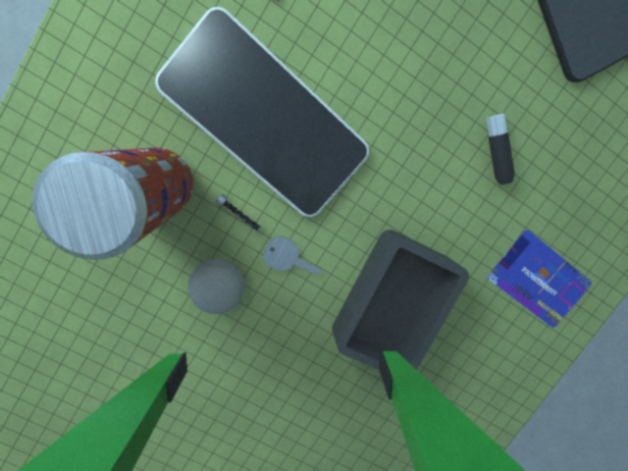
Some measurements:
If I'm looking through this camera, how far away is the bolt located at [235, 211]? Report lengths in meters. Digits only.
0.339

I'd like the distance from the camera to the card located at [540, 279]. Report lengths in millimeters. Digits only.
381

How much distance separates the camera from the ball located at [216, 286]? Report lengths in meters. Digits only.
0.314

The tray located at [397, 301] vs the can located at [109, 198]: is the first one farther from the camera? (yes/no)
Yes

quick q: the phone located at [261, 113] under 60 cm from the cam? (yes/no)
Yes

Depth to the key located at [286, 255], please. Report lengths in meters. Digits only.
0.353

